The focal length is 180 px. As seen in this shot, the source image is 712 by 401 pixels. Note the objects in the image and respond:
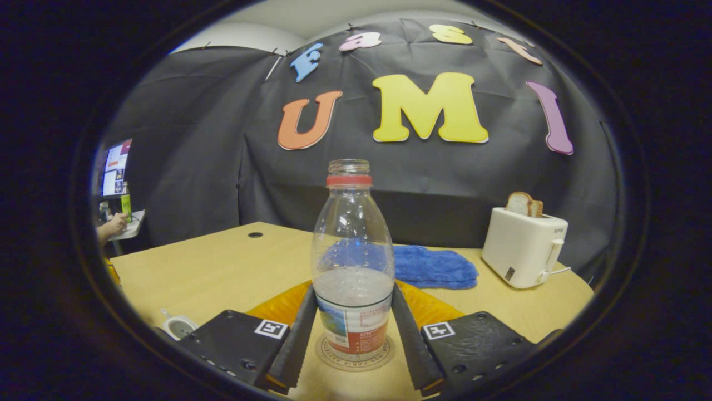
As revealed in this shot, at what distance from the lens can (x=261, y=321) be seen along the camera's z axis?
0.062m

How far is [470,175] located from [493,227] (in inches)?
6.93

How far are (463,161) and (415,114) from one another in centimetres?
22.7

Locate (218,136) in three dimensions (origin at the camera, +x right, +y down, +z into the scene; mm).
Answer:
(-855, -479, 782)

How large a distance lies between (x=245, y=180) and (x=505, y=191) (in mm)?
1225

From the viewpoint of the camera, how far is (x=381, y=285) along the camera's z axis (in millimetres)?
103

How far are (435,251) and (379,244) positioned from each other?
0.381m

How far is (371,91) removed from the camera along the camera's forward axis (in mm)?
562

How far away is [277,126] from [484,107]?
953 millimetres

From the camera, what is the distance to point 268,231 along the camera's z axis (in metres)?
0.623

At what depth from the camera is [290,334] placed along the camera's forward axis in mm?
60

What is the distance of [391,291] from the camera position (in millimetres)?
110

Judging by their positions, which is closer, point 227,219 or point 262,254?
point 262,254

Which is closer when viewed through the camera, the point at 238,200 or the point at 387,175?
the point at 387,175

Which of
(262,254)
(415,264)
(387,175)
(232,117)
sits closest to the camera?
(415,264)

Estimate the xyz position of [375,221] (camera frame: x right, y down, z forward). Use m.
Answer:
(0.012, 0.011, 0.110)

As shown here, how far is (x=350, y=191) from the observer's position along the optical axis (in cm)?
11.1

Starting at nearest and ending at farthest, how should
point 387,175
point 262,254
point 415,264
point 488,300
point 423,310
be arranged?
point 423,310 < point 488,300 < point 415,264 < point 262,254 < point 387,175

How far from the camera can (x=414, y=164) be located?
0.503 m

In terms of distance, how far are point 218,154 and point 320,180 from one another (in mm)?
759

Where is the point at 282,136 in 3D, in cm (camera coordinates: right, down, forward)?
(-37.5, -39.5, 79.1)

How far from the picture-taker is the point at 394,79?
19.89 inches

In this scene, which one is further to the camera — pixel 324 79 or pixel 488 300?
pixel 324 79
